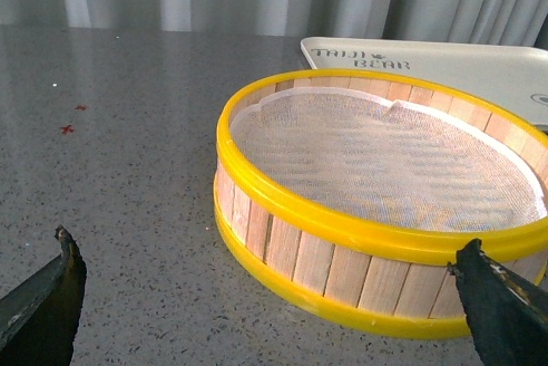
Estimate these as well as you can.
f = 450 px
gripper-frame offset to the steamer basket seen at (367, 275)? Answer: right by 59mm, then down by 82mm, then forward by 83mm
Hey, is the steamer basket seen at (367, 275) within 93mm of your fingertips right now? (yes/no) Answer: no
